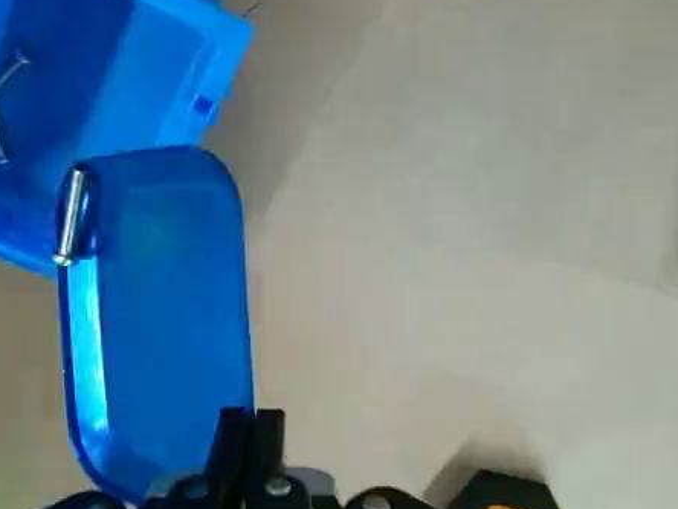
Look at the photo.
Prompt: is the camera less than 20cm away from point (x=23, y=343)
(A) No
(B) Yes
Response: A

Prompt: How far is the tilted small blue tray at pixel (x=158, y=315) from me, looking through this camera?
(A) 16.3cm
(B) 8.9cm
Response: A

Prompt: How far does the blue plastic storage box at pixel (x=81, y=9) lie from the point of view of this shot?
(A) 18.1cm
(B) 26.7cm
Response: B

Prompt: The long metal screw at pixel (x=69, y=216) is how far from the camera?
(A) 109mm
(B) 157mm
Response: B

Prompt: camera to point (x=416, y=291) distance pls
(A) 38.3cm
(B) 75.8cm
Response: A

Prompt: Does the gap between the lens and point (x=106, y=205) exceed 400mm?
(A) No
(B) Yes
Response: A

